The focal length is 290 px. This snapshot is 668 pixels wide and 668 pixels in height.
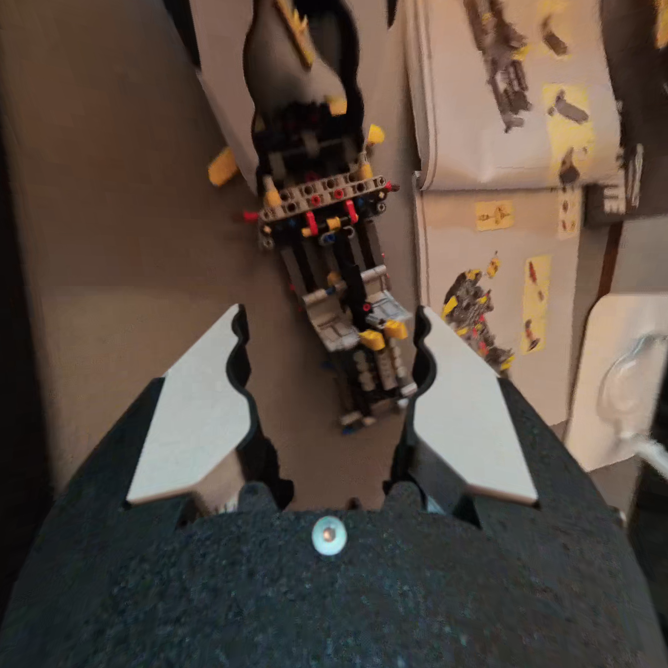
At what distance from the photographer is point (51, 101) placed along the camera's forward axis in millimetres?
154

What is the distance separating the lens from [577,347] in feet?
1.082

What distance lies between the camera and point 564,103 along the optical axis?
245mm

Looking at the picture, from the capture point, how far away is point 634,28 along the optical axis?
0.237 m

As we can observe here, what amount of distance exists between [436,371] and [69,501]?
9.4cm

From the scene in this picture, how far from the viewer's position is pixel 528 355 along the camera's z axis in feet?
0.992

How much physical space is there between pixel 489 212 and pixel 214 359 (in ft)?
0.858

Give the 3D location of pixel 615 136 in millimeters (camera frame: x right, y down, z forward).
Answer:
(244, -172, 251)

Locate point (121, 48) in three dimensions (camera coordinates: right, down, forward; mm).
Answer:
(-116, -157, 159)

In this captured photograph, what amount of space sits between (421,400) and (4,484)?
0.231 meters

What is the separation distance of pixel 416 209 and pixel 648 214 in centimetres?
21.1

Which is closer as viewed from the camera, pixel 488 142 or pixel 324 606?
pixel 324 606

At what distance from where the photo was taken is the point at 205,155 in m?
0.181

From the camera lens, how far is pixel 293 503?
0.243 metres

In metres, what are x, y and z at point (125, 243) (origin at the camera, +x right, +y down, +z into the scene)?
(-0.125, -0.055, 0.175)

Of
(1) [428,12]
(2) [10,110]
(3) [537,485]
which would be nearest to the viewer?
(3) [537,485]

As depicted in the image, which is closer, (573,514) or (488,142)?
(573,514)

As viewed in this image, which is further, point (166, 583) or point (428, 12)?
point (428, 12)

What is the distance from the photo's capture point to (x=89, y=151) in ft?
0.533

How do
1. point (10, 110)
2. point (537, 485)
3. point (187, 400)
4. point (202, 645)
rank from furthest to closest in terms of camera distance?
point (10, 110) → point (187, 400) → point (537, 485) → point (202, 645)

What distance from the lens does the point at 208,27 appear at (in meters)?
0.118

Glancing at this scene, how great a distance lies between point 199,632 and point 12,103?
0.242 m

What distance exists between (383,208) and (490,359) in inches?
7.36
